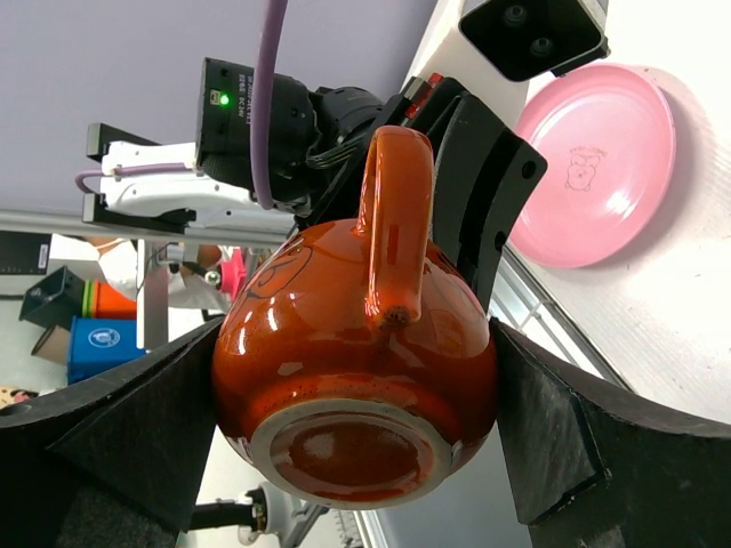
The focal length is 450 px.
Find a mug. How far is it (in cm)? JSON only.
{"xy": [356, 359], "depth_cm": 10.2}
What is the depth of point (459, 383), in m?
0.110
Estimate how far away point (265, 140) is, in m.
0.224
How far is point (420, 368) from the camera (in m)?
0.105
